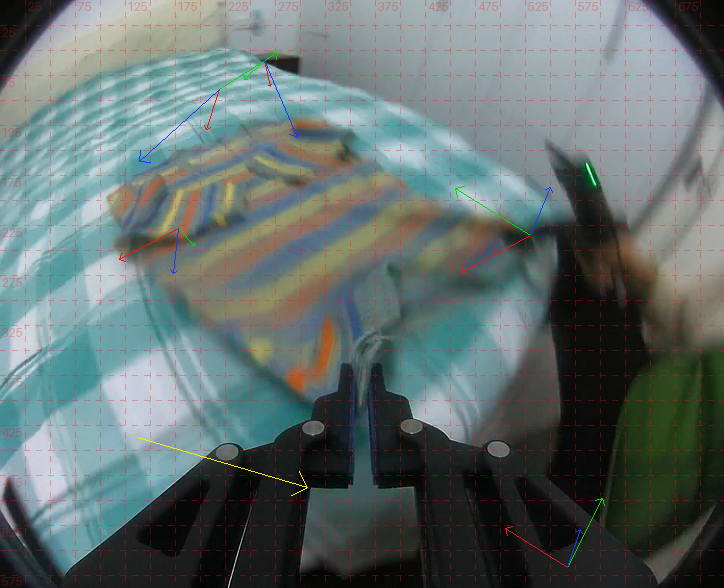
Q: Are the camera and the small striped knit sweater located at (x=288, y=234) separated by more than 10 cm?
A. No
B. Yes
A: B. Yes
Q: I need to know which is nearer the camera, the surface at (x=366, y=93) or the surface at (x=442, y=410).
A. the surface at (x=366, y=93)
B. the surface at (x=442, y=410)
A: B. the surface at (x=442, y=410)
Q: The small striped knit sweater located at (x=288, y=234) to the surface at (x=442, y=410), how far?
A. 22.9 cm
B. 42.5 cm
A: A. 22.9 cm
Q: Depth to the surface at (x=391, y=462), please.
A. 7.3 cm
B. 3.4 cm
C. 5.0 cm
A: A. 7.3 cm
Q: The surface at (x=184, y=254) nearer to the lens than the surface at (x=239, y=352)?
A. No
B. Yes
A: A. No
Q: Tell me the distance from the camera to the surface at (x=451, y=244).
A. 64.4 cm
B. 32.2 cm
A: B. 32.2 cm
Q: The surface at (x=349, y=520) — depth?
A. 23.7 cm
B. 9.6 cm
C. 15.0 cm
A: C. 15.0 cm
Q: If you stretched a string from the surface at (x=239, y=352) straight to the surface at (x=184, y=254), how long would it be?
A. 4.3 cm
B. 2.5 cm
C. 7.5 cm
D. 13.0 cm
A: D. 13.0 cm
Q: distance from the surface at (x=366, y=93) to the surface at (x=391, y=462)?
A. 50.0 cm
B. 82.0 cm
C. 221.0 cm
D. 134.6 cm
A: B. 82.0 cm
